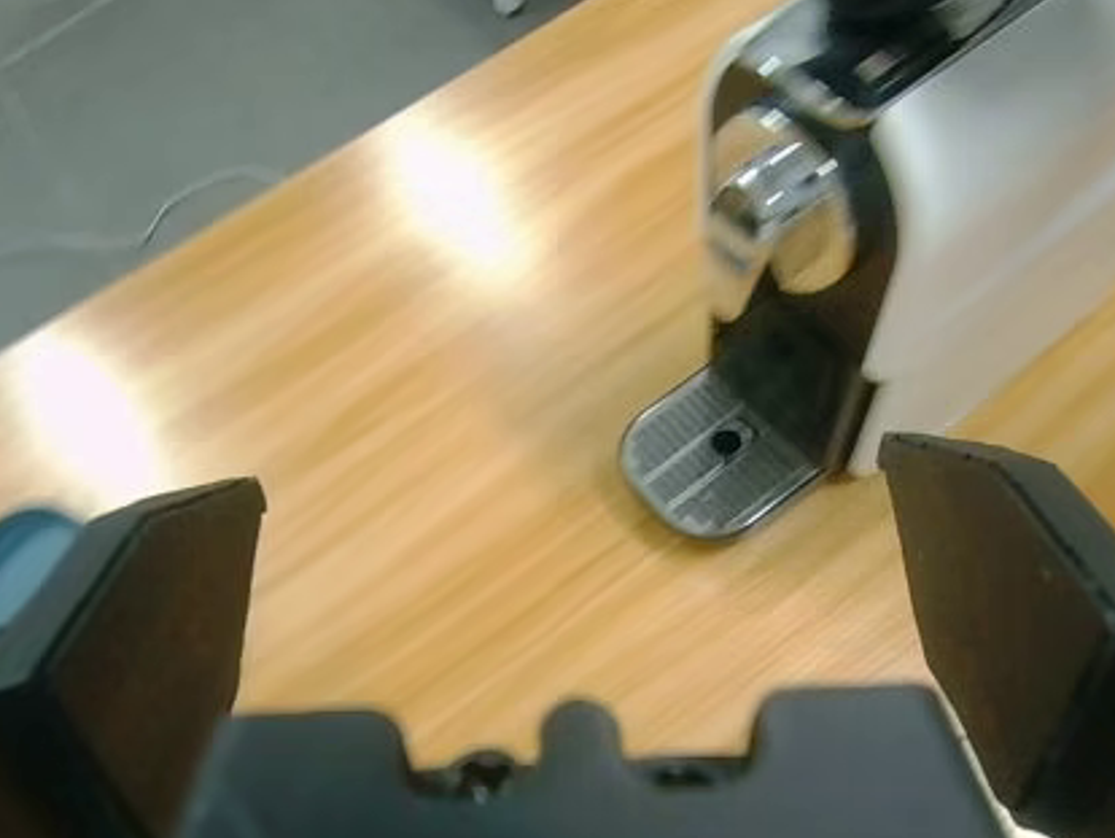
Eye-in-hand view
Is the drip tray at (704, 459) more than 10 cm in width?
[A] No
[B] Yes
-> A
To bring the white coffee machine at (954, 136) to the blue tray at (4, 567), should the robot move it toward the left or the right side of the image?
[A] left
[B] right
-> A
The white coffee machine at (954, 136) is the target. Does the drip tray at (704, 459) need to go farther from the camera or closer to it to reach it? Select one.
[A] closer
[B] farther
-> A
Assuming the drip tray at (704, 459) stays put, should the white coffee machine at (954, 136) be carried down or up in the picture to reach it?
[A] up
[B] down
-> B
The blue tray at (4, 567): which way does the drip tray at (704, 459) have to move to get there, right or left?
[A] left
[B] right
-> A
